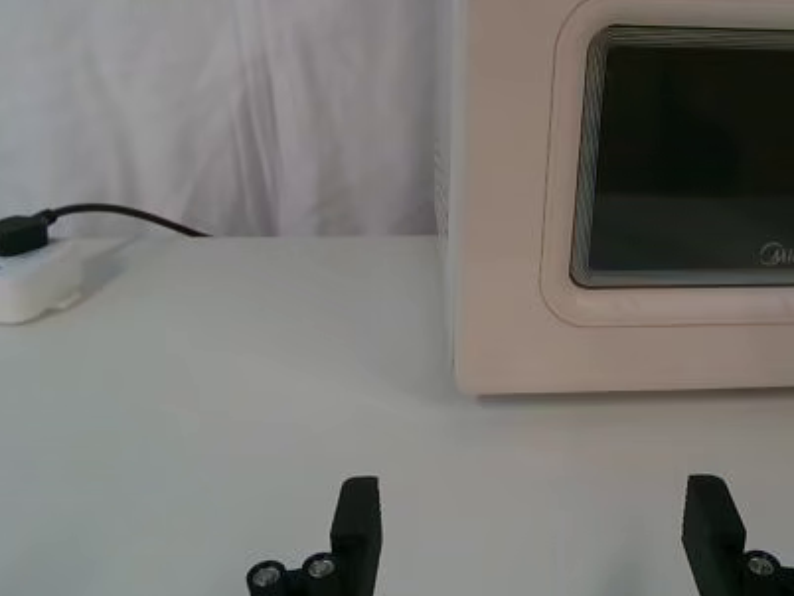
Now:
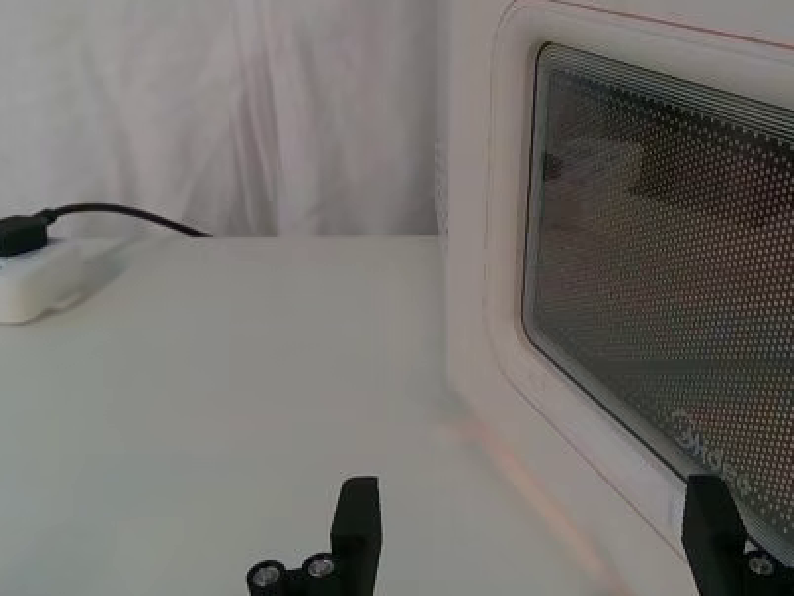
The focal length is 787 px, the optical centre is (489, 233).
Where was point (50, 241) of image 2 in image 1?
[50, 242]
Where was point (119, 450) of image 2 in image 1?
[120, 450]
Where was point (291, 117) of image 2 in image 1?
[291, 117]
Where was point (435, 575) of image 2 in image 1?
[437, 573]
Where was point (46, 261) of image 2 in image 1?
[46, 261]
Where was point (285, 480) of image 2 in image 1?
[286, 479]
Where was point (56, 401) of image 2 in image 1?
[56, 401]
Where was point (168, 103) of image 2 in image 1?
[168, 103]
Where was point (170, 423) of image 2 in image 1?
[171, 422]
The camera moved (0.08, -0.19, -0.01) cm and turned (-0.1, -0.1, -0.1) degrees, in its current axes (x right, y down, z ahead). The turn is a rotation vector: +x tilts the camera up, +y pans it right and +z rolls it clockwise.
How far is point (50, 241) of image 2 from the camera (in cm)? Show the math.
In image 1: (50, 242)
Lens distortion: small
With the camera's turn undone = (50, 242) rotated by (0.1, 0.1, 0.1) degrees = (52, 240)
Parallax in x = 52 − 50 = 2 px, too small to triangulate
Depth ≈ 51.8 cm
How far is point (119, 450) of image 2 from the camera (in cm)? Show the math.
In image 1: (120, 450)
Lens distortion: small
With the camera's turn undone = (120, 450) rotated by (0.1, 0.1, 0.1) degrees = (121, 448)
Parallax in x = 121 − 119 = 2 px, too small to triangulate
Depth ≈ 36.5 cm
